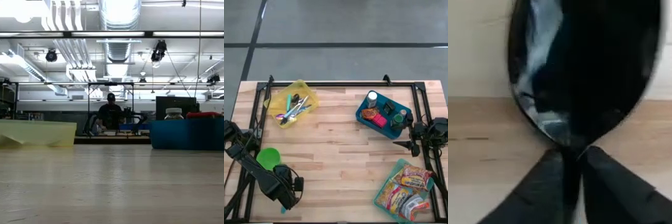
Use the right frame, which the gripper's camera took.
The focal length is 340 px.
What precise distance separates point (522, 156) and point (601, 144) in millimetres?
24

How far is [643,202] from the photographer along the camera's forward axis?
0.228 ft

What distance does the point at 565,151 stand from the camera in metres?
0.098

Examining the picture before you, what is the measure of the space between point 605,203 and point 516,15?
53mm

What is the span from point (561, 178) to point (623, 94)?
0.093ft

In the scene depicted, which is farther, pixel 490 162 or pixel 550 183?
pixel 490 162

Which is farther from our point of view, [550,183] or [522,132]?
[522,132]

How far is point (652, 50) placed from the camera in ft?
0.297

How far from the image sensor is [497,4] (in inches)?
3.63

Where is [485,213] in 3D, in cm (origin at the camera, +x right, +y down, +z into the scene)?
(-2.4, 3.3, 10.8)

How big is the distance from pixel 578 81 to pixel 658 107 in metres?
0.027

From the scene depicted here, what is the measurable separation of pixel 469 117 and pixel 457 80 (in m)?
0.012

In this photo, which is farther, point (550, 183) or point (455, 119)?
point (455, 119)

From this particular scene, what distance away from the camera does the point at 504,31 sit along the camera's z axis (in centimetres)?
9.4

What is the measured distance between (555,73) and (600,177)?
0.096 feet

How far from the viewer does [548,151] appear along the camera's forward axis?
102 mm

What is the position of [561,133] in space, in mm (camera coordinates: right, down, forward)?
(0, 6, 95)

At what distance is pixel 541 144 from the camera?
0.102m

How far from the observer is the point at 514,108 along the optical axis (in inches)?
3.91

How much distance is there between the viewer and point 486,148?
4.04 inches

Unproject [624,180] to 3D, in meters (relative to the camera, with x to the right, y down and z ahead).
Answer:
(0.015, 0.016, 0.081)
